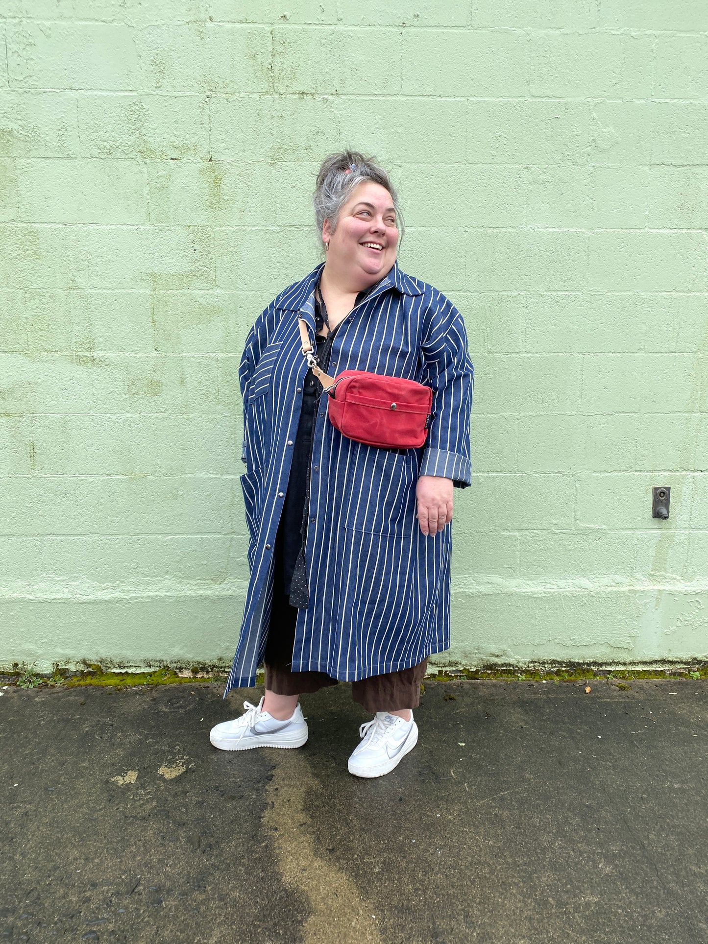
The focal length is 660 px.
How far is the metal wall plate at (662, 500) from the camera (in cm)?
281.2
